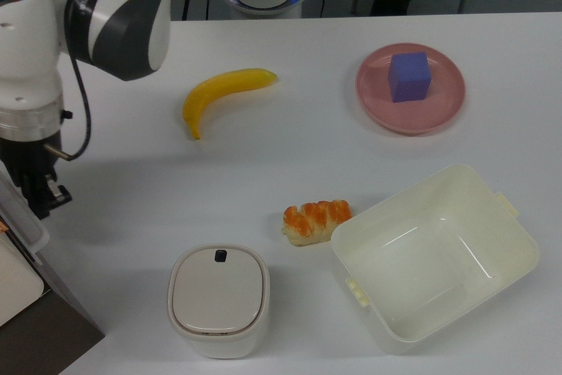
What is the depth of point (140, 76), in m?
0.637
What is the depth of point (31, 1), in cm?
51.3
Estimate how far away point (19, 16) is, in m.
0.511
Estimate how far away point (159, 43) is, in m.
0.613
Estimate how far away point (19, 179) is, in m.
0.717
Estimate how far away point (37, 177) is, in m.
0.688
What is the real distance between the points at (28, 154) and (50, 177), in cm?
5.5
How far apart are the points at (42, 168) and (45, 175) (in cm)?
1.4
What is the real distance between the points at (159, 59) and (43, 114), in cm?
13.9
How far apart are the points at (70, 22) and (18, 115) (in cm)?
11.3
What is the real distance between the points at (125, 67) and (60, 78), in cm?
7.5
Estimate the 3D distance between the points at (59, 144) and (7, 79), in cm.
13.3
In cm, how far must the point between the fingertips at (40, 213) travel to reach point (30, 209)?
1.8
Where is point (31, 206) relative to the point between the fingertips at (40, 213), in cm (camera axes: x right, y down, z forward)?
-0.1, -1.0, -2.2
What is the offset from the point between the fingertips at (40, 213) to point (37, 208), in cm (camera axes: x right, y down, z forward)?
0.7, -0.6, -2.5
